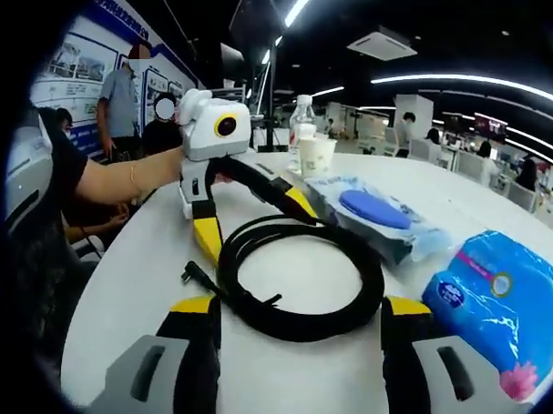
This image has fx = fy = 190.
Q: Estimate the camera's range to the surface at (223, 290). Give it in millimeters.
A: About 125 millimeters
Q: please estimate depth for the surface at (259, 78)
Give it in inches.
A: About 31.1 inches
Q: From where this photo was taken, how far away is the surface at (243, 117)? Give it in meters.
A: About 0.197 meters
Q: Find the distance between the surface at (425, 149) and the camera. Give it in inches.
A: About 89.3 inches
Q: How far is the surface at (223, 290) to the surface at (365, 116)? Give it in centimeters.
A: About 586.5 centimeters
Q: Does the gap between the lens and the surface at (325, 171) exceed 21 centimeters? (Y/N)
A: Y
